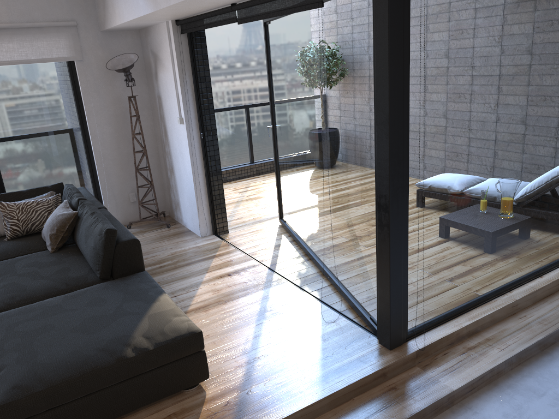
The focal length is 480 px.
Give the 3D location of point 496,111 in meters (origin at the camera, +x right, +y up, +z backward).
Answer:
(1.30, 0.63, -2.90)

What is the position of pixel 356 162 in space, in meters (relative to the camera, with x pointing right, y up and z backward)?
(0.47, 0.33, -2.96)

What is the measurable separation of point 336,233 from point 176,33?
2.34 metres

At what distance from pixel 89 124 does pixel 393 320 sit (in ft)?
12.4

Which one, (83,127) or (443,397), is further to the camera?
(83,127)

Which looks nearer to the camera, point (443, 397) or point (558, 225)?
point (443, 397)

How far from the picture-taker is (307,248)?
4328 mm

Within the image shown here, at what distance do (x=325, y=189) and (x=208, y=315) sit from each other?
1.25 m

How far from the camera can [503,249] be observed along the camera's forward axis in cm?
328

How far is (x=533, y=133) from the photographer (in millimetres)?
3151

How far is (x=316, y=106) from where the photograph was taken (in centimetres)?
351

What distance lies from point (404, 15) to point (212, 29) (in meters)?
40.7

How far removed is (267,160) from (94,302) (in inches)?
194

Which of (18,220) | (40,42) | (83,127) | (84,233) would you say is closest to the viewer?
(84,233)

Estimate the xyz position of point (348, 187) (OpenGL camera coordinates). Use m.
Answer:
(0.45, 0.19, -3.15)

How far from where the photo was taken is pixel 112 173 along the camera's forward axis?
5264 mm

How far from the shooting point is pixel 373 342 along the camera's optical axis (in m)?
2.92

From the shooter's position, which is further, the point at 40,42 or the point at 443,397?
the point at 40,42

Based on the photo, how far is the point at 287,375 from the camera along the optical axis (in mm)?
2691

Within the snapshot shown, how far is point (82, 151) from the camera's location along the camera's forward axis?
513 centimetres

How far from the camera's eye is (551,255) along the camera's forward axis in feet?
11.9

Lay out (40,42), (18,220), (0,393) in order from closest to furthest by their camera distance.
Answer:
(0,393) < (18,220) < (40,42)

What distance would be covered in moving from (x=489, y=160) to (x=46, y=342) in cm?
272
